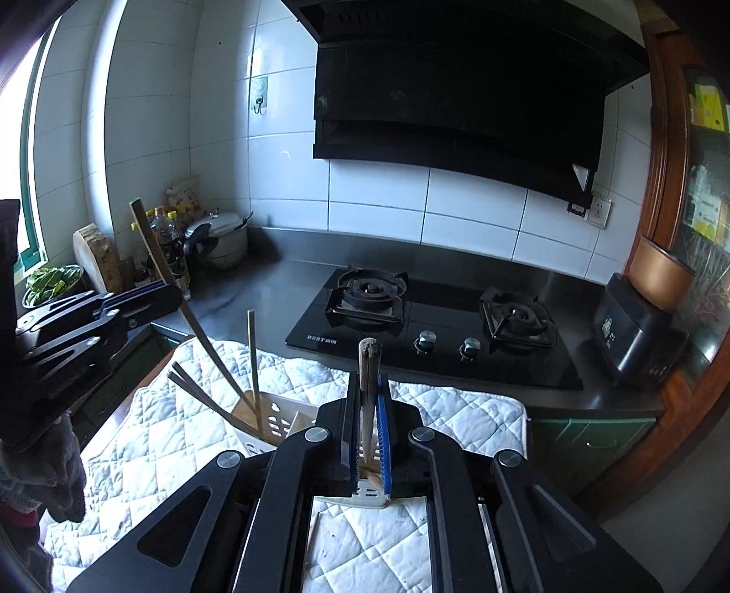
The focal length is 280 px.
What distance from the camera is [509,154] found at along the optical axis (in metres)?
0.646

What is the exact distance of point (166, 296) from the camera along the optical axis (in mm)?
138

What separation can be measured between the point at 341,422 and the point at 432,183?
0.872 meters

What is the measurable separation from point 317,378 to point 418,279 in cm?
56.4

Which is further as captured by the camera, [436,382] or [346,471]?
[436,382]

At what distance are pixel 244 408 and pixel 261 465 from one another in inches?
10.13

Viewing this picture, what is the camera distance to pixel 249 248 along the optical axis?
1.040 meters

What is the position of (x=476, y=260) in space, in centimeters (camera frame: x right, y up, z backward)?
(37.7, 16.8, -88.3)

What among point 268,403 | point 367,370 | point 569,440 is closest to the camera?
point 367,370

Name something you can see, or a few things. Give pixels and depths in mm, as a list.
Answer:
- caddy (278, 418): 324 mm
- pot (219, 236): 832 mm
- black gas hob (437, 319): 750 mm
- white quilted cloth (154, 438): 352 mm

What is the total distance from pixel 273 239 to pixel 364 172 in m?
0.420

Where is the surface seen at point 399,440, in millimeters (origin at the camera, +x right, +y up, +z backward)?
(11, -40, -81)

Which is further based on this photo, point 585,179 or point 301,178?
point 301,178

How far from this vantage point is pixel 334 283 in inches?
34.53

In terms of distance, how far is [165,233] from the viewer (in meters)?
0.703

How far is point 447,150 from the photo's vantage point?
0.688 metres

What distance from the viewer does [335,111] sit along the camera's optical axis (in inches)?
26.27

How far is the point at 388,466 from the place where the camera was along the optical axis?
71 mm
